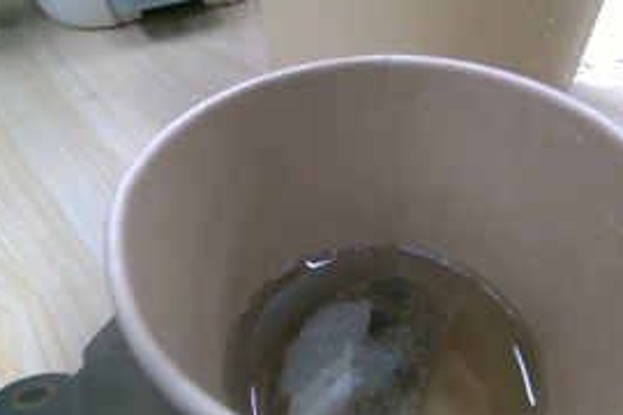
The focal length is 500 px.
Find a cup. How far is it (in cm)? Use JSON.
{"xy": [513, 26], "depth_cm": 15.6}
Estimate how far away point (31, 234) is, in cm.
18.4
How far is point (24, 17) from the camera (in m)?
0.333
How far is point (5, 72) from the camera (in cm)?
27.8
